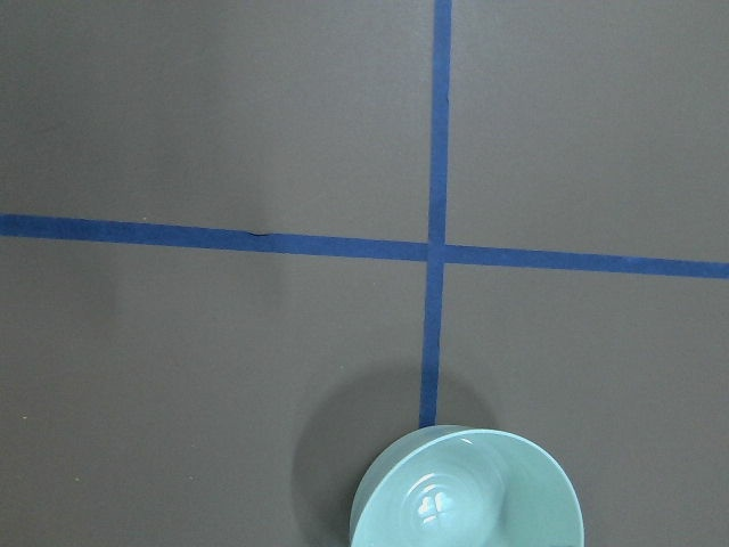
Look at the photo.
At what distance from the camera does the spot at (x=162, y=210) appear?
About 25 cm.

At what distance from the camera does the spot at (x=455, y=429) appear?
About 26 cm.

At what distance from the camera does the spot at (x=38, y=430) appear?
About 24 cm.

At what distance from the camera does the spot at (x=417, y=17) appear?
About 28 cm.

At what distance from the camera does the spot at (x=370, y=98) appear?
About 27 cm.

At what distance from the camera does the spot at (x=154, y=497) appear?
About 26 cm.

